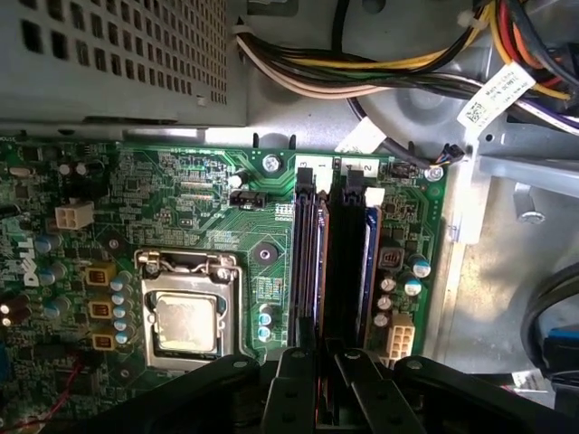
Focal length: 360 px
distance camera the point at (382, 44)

about 0.155 m

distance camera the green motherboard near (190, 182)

about 0.166 m

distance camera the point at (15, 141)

about 0.165 m

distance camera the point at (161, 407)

about 0.082 m

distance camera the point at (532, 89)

about 0.129 m

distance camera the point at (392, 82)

about 0.151 m

